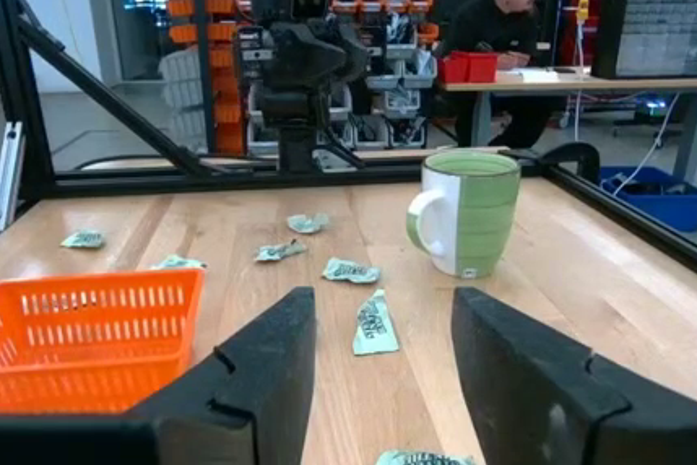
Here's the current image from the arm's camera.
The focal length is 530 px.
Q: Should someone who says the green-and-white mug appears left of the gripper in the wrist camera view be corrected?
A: yes
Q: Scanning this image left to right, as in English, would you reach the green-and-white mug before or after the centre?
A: after
